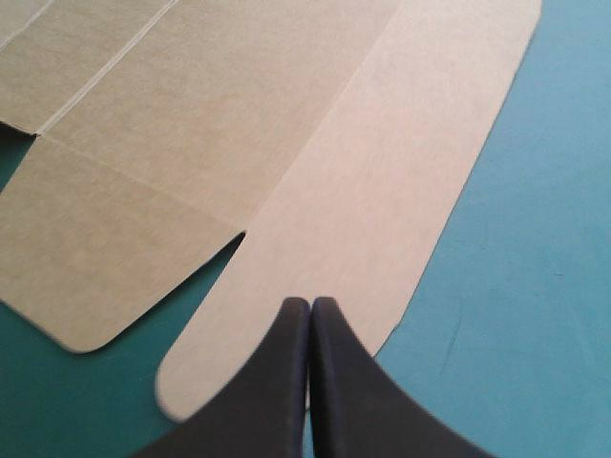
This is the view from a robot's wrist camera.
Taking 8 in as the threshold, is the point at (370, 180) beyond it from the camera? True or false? True
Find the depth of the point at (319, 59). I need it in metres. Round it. 0.37 m
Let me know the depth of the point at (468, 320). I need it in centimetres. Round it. 25 cm
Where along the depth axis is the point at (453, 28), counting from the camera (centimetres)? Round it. 38 cm
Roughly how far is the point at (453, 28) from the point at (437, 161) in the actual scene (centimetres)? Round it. 14 cm
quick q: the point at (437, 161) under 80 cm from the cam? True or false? True
